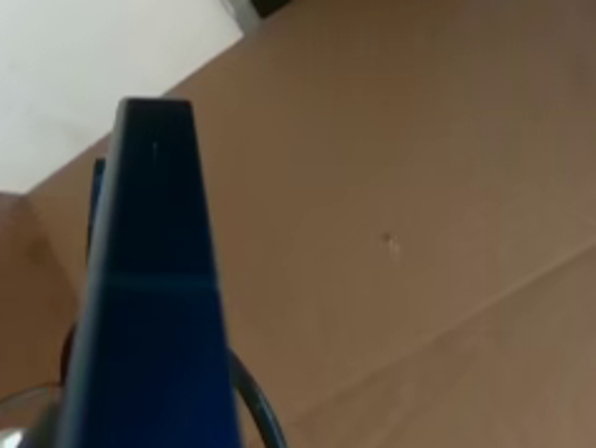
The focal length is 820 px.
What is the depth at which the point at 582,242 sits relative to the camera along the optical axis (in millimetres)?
898

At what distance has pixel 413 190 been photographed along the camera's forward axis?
93.7cm

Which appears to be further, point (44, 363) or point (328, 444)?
point (328, 444)

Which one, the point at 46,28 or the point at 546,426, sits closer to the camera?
the point at 46,28

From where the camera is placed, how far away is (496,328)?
908 millimetres

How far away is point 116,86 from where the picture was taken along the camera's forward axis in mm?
901

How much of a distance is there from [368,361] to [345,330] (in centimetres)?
3.9

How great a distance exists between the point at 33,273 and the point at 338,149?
383mm

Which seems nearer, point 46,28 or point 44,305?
point 46,28

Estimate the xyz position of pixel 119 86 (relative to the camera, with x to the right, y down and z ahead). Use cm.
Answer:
(-20.2, -15.5, 90.1)

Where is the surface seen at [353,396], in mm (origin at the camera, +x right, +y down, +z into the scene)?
(54, 185, 930)

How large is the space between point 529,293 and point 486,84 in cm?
22.4

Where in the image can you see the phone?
(149, 361)

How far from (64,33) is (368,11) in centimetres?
40.4

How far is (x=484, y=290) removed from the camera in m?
0.913

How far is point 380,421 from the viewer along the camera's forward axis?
0.923 metres

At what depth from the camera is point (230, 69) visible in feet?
3.273

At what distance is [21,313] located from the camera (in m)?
0.850
